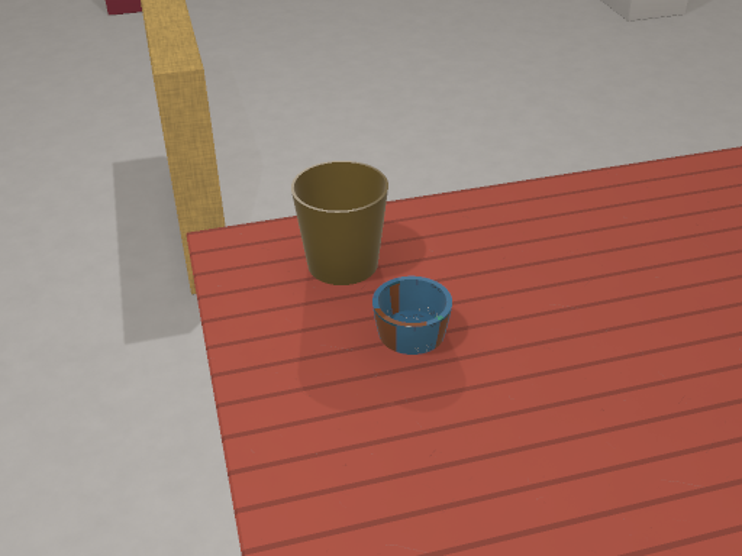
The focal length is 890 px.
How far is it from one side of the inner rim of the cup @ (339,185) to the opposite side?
around 7.2 cm
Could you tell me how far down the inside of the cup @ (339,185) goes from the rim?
around 7.2 cm
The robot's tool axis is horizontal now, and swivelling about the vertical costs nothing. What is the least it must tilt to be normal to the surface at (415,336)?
around 7 deg
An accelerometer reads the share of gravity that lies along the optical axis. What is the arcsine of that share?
around 38 deg
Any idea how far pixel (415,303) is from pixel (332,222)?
around 8.9 cm
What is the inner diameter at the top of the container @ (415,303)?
around 5.0 cm
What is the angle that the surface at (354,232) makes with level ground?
around 83 deg
